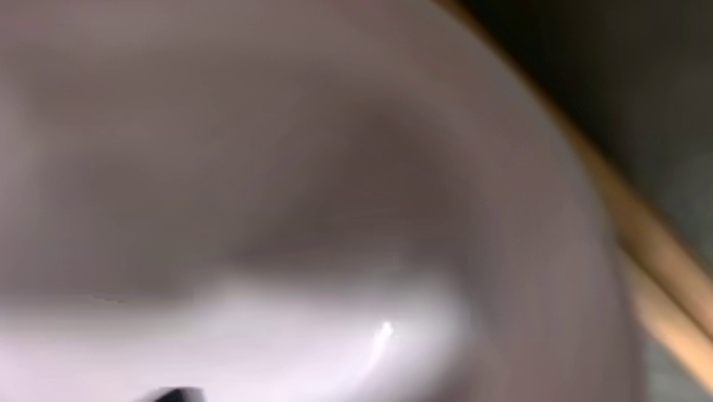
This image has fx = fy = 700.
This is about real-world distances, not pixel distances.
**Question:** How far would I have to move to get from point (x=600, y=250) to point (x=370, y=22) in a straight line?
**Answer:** 5.4 cm

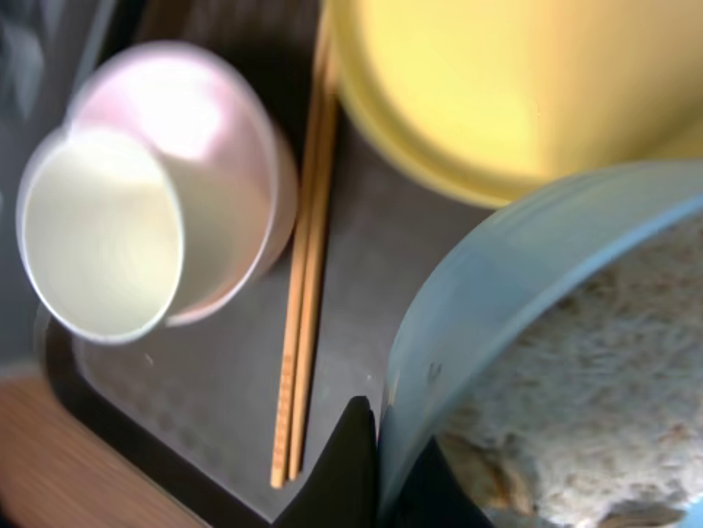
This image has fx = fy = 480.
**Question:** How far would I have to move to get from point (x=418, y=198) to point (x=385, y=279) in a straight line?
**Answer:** 4.1 cm

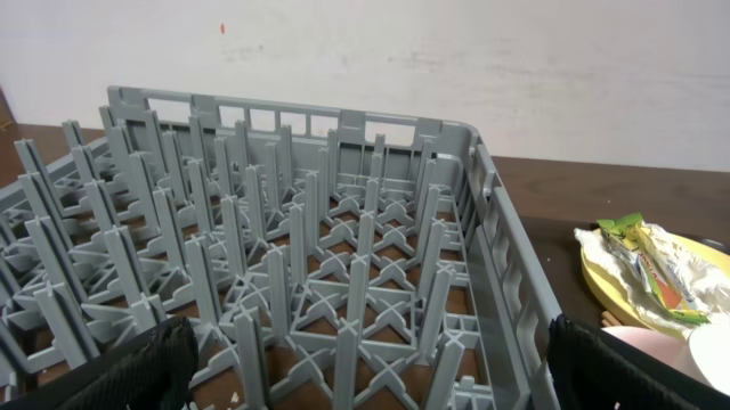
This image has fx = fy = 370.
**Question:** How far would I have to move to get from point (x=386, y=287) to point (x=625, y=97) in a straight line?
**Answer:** 52.1 cm

